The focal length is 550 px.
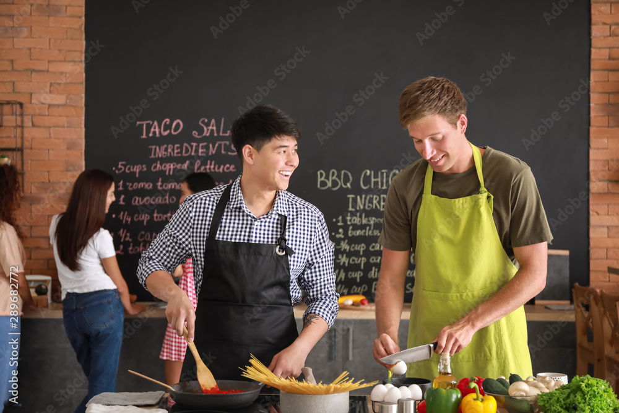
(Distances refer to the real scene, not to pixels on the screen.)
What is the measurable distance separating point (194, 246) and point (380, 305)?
0.69m

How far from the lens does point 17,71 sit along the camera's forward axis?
3.99 metres

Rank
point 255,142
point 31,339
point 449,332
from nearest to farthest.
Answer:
1. point 449,332
2. point 255,142
3. point 31,339

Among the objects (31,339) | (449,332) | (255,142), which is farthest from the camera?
(31,339)

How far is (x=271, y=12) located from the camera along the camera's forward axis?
4.06 metres

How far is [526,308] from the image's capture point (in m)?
3.73

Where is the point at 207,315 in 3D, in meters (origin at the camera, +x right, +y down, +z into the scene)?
(-0.34, 0.36, 1.85)

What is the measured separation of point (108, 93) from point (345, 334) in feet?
7.89

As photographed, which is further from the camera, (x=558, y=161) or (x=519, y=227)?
(x=558, y=161)

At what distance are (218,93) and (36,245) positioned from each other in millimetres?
1709

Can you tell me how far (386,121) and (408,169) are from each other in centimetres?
211

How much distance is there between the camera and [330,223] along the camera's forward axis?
4035 millimetres

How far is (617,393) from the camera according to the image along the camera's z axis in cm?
325

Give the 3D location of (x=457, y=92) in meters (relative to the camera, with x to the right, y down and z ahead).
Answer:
(0.47, -0.36, 1.76)

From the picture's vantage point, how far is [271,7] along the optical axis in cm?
406

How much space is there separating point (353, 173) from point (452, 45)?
1.19 metres

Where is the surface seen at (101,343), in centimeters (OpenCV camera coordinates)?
(-118, 78, 313)

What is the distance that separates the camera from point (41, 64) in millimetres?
3994

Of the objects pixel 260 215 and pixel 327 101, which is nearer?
pixel 260 215

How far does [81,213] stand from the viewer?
3.17m

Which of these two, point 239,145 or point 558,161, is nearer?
point 239,145

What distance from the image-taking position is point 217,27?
4.06 m

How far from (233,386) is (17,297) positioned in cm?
230
